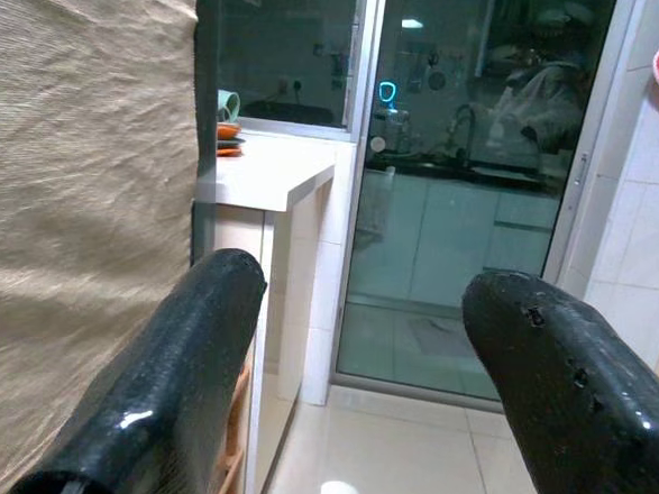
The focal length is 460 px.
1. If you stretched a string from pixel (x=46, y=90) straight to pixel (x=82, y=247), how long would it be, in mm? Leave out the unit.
111
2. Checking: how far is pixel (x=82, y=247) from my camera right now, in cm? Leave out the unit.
33.2
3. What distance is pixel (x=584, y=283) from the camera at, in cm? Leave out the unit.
109.2
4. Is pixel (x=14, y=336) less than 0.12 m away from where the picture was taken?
No
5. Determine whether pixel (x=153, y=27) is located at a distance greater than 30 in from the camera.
No
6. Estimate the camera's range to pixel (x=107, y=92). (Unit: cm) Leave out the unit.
33.3
